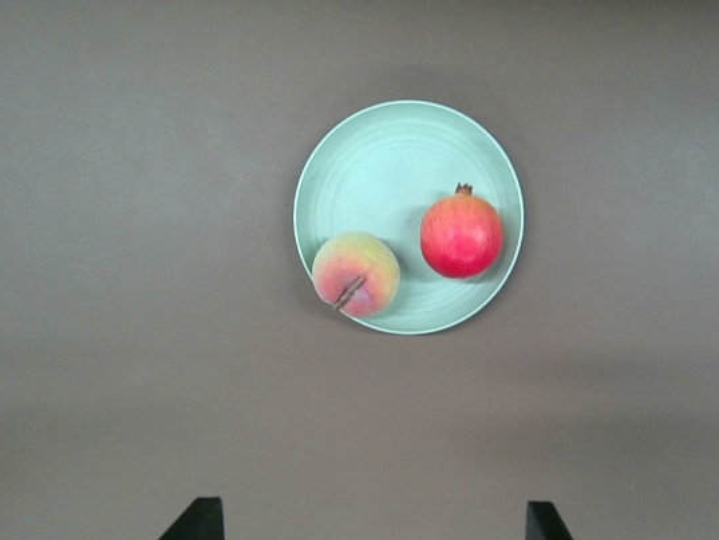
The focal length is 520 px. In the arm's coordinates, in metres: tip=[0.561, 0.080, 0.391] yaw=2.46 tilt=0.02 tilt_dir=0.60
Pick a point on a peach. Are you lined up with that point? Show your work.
Peach: pixel (355, 268)
Going straight down, the gripper lands at: (402, 334)
Gap right in the picture ≈ -0.039 m
Gap up in the picture ≈ 0.069 m
Picture right, in the arm's axes = (cos(yaw), sin(yaw)) = (cos(2.46), sin(2.46)) = (-0.777, 0.630)
Picture up, in the arm's axes = (-sin(yaw), cos(yaw)) = (-0.630, -0.777)
Move = gap right * picture right + gap up * picture up = -0.039 * (-0.777, 0.630) + 0.069 * (-0.630, -0.777) = (-0.013, -0.078) m
New position = tip + move = (0.561, 0.080) + (-0.013, -0.078) = (0.548, 0.002) m
Length of the move = sqrt((-0.013)^2 + (-0.078)^2) = 0.079 m
Lined up (within 0.02 m)? 0.079 >= 0.02, so no
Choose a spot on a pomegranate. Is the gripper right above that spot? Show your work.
Pomegranate: pixel (462, 227)
Going straight down, the gripper lands at: (402, 334)
Gap right in the picture ≈ 0.056 m
Gap up in the picture ≈ 0.104 m
Picture right, in the arm's axes = (cos(yaw), sin(yaw)) = (cos(2.46), sin(2.46)) = (-0.777, 0.630)
Picture up, in the arm's axes = (-sin(yaw), cos(yaw)) = (-0.630, -0.777)
Move = gap right * picture right + gap up * picture up = 0.056 * (-0.777, 0.630) + 0.104 * (-0.630, -0.777) = (-0.109, -0.046) m
New position = tip + move = (0.561, 0.080) + (-0.109, -0.046) = (0.452, 0.034) m
Length of the move = sqrt((-0.109)^2 + (-0.046)^2) = 0.118 m
Lined up (within 0.02 m)? 0.118 >= 0.02, so no
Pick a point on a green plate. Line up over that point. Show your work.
Green plate: pixel (401, 154)
Going straight down, the gripper lands at: (402, 334)
Gap right in the picture ≈ 0.003 m
Gap up in the picture ≈ 0.180 m
Picture right, in the arm's axes = (cos(yaw), sin(yaw)) = (cos(2.46), sin(2.46)) = (-0.777, 0.630)
Picture up, in the arm's axes = (-sin(yaw), cos(yaw)) = (-0.630, -0.777)
Move = gap right * picture right + gap up * picture up = 0.003 * (-0.777, 0.630) + 0.180 * (-0.630, -0.777) = (-0.116, -0.138) m
New position = tip + move = (0.561, 0.080) + (-0.116, -0.138) = (0.445, -0.058) m
Length of the move = sqrt((-0.116)^2 + (-0.138)^2) = 0.180 m
Lined up already (within 0.02 m)? 0.180 >= 0.02, so no
